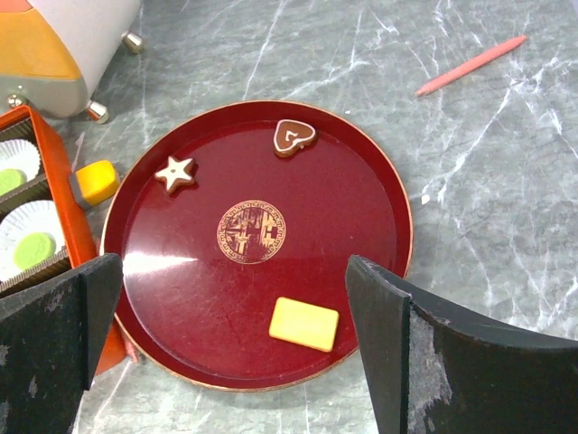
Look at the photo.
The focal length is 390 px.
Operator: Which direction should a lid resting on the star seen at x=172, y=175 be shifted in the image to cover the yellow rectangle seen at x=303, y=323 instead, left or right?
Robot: Right.
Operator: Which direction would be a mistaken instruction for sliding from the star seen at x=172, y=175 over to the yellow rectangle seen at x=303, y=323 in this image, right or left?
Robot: Left.
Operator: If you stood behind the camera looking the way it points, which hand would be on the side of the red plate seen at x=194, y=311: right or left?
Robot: Left.
